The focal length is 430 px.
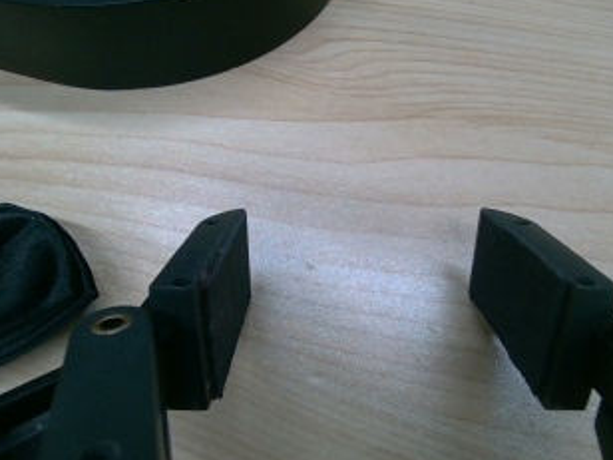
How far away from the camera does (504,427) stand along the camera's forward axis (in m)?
0.094

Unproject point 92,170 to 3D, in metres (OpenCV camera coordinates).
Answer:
(-0.064, -0.018, 0.132)

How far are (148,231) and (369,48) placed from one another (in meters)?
0.097

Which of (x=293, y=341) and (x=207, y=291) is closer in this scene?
(x=207, y=291)

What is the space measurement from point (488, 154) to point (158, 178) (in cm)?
9.9

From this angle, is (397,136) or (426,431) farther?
(397,136)

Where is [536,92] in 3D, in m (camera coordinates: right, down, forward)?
(0.077, -0.046, 0.140)

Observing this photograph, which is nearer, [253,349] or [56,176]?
[253,349]

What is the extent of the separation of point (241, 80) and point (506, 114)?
88 mm

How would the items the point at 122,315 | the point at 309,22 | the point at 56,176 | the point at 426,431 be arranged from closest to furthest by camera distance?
the point at 122,315 < the point at 426,431 < the point at 56,176 < the point at 309,22

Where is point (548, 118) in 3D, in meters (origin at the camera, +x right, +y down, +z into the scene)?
(0.078, -0.036, 0.134)

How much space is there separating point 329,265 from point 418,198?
0.033 m

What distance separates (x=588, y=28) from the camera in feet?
0.504

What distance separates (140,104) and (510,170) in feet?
0.389

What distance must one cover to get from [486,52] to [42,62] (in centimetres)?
14.9

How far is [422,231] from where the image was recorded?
0.117m

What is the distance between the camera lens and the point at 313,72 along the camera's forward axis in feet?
0.483

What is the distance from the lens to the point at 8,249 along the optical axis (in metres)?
0.101

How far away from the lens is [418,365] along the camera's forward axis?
10.1cm

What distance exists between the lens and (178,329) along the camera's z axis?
0.067 metres

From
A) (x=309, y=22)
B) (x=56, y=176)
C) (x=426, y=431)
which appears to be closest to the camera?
(x=426, y=431)

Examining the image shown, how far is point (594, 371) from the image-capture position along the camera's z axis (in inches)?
2.59

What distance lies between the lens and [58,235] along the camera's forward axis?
0.103 meters
